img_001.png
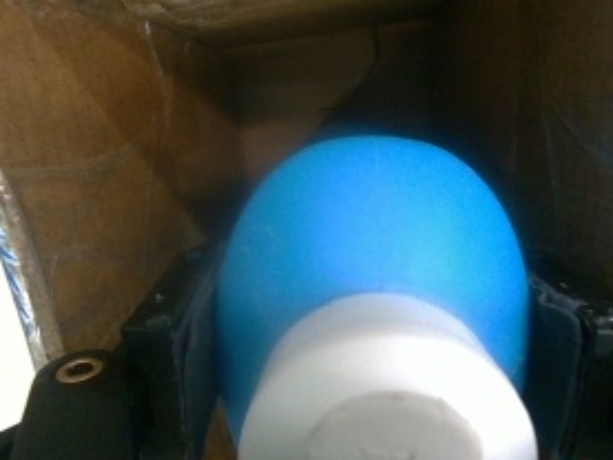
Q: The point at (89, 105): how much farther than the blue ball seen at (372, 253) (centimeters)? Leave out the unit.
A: 2.2
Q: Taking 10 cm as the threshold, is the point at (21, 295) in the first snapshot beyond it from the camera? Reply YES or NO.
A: NO
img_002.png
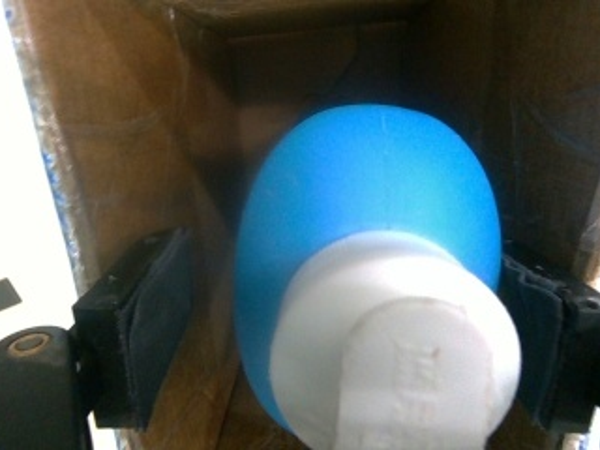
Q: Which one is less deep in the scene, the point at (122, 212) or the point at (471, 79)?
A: point at (122, 212)
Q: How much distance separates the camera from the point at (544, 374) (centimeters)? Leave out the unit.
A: 7.0
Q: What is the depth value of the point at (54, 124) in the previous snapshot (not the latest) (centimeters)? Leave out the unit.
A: 8.8
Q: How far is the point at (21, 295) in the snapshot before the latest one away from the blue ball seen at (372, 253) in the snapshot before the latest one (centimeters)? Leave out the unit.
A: 5.7
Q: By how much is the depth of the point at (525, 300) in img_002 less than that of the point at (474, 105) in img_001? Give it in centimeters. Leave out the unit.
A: 8.1
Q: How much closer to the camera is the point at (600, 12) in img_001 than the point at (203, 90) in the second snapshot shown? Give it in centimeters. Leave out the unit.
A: 7.7
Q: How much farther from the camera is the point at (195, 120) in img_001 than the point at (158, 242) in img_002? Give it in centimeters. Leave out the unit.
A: 7.9
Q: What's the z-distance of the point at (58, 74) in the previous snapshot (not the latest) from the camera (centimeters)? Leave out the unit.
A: 9.1
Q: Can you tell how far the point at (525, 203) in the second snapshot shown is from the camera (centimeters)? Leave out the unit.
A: 8.4
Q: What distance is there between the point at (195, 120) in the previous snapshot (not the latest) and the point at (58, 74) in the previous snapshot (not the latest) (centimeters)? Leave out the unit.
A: 7.3
